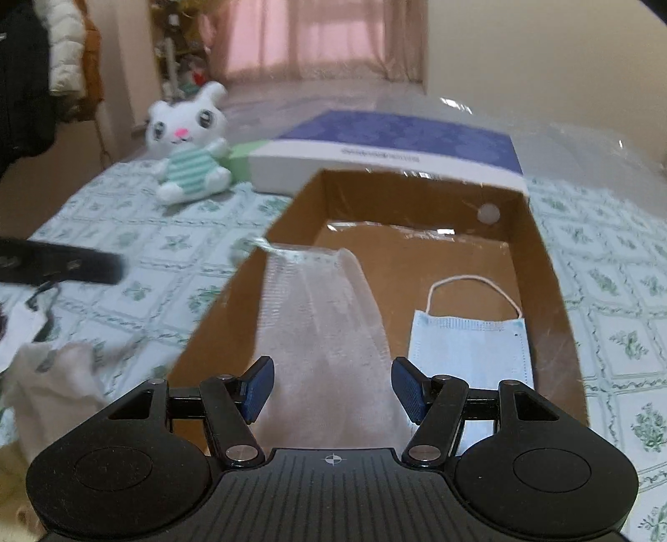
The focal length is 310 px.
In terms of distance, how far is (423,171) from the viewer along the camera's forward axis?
303mm

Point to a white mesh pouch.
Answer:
(325, 334)

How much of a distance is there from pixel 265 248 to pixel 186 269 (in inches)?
5.34

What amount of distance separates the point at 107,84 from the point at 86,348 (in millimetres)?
1659

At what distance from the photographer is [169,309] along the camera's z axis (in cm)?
26.6

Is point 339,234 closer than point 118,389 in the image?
No

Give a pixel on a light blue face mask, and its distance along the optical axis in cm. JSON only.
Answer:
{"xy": [471, 350], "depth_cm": 20.8}

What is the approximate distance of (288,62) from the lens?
1.549 m

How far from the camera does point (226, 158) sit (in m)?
0.426

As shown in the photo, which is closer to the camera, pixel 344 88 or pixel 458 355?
pixel 458 355

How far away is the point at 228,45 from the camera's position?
1.501 metres

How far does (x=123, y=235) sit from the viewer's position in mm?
373

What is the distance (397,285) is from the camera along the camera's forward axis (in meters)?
0.268

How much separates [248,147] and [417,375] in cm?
47.0

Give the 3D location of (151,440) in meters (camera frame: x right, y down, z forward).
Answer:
(-0.043, 0.036, 0.059)

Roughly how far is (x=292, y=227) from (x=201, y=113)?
0.268 m

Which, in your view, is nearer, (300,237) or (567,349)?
(567,349)

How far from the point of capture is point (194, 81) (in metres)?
1.531

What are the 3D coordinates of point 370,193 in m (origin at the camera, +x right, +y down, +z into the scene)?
(0.039, -0.099, 0.315)
